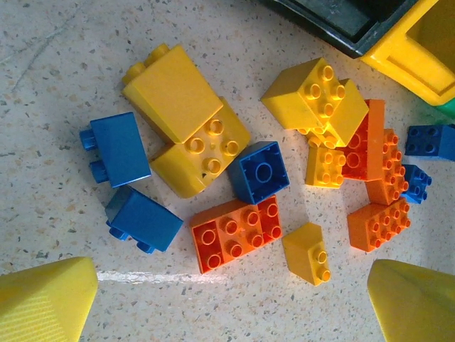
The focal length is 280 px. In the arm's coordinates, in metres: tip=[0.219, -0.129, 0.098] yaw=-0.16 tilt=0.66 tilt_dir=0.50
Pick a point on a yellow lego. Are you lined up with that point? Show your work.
Yellow lego: pixel (306, 253)
Spot straight below the gripper: (174, 229)
Gap right in the image ≈ 0.098 m
Gap up in the image ≈ -0.034 m
Image right, in the arm's axes = (cos(yaw), sin(yaw)) = (cos(-0.16), sin(-0.16)) = (0.987, -0.159)
Image up, in the arm's axes = (-sin(yaw), cos(yaw)) = (0.159, 0.987)
Move = gap right × image right + gap up × image up = 0.098 × (0.987, -0.159) + (-0.034) × (0.159, 0.987) = (0.091, -0.049) m
Target = tip + move = (0.219, -0.129) + (0.091, -0.049) = (0.310, -0.178) m
Length of the move = √(0.091² + (-0.049)²) = 0.103 m
Lined up (within 0.02 m)? 0.103 ≥ 0.02, so no
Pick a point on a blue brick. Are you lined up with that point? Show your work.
Blue brick: pixel (135, 215)
Spot straight below the gripper: (174, 229)
Gap right in the image ≈ -0.020 m
Gap up in the image ≈ 0.009 m
Image right, in the arm's axes = (cos(yaw), sin(yaw)) = (cos(-0.16), sin(-0.16)) = (0.987, -0.159)
Image up, in the arm's axes = (-sin(yaw), cos(yaw)) = (0.159, 0.987)
Move = gap right × image right + gap up × image up = -0.020 × (0.987, -0.159) + 0.009 × (0.159, 0.987) = (-0.018, 0.012) m
Target = tip + move = (0.219, -0.129) + (-0.018, 0.012) = (0.201, -0.117) m
Length of the move = √((-0.018)² + 0.012²) = 0.022 m
Lined up (within 0.02 m)? 0.022 ≥ 0.02, so no
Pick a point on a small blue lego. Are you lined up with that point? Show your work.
Small blue lego: pixel (258, 174)
Spot straight below the gripper: (174, 229)
Gap right in the image ≈ 0.062 m
Gap up in the image ≈ 0.023 m
Image right, in the arm's axes = (cos(yaw), sin(yaw)) = (cos(-0.16), sin(-0.16)) = (0.987, -0.159)
Image up, in the arm's axes = (-sin(yaw), cos(yaw)) = (0.159, 0.987)
Move = gap right × image right + gap up × image up = 0.062 × (0.987, -0.159) + 0.023 × (0.159, 0.987) = (0.065, 0.013) m
Target = tip + move = (0.219, -0.129) + (0.065, 0.013) = (0.284, -0.116) m
Length of the move = √(0.065² + 0.013²) = 0.066 m
Lined up (within 0.02 m)? 0.066 ≥ 0.02, so no
